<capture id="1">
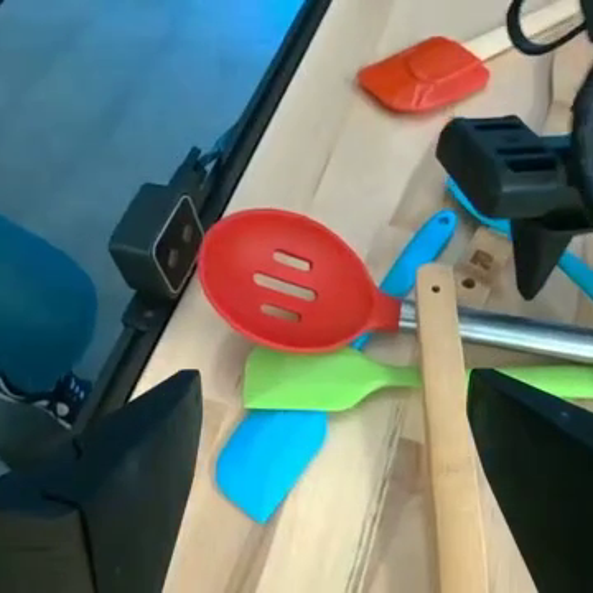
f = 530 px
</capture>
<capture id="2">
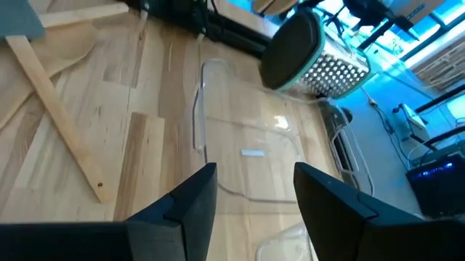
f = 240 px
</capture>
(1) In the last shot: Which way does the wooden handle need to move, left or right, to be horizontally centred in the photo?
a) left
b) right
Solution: b
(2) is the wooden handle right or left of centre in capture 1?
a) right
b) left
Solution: a
